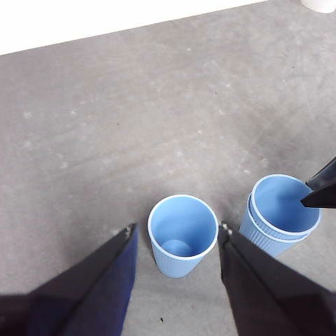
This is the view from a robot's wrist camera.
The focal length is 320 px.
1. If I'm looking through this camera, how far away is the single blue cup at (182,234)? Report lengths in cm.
46.0 centimeters
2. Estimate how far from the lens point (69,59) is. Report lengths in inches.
28.0 inches
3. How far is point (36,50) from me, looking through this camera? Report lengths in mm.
720 millimeters
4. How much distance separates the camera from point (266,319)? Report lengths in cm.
8.0 centimeters
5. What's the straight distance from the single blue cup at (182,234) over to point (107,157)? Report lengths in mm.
198 millimeters
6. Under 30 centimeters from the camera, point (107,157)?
No
